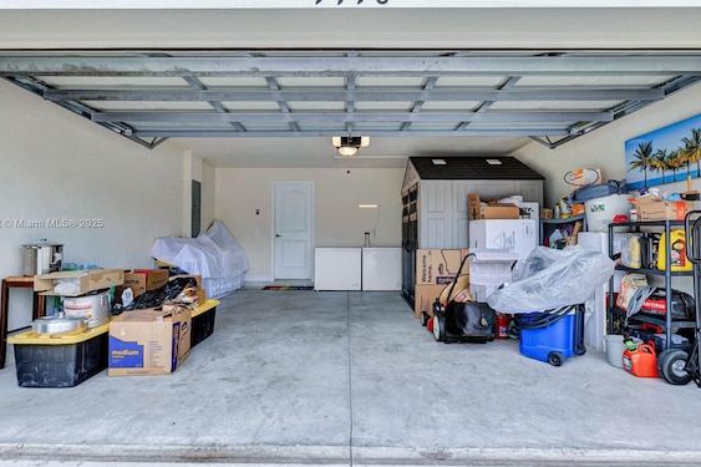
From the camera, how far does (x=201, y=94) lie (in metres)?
3.08

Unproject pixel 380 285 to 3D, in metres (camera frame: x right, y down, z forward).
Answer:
(0.55, 0.97, 6.70)

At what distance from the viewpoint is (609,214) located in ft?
11.6

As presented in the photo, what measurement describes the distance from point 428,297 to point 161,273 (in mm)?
3410

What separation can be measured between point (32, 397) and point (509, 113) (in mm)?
4710

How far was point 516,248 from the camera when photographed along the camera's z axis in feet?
14.9

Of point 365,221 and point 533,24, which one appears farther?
point 365,221

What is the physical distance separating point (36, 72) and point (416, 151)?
4.85m

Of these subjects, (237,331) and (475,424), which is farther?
(237,331)

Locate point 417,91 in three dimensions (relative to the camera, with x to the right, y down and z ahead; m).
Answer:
(0.59, -1.25, 3.10)

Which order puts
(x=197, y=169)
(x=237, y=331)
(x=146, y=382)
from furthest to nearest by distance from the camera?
1. (x=197, y=169)
2. (x=237, y=331)
3. (x=146, y=382)

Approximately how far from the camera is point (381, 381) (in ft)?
8.96

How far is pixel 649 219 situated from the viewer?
2966 mm

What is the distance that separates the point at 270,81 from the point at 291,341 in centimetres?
252

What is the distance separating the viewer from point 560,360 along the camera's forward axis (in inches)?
120

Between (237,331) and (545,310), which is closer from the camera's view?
(545,310)

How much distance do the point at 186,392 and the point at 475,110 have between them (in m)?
3.64

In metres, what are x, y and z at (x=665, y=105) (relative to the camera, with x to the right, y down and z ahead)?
(2.87, -1.17, 3.28)

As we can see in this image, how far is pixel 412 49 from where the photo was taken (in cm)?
218

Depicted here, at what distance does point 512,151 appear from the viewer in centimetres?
594

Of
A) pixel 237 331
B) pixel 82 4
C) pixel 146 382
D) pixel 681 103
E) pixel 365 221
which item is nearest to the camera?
pixel 82 4

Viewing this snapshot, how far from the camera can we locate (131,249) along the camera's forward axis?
4.60 meters

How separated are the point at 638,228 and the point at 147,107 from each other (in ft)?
16.3
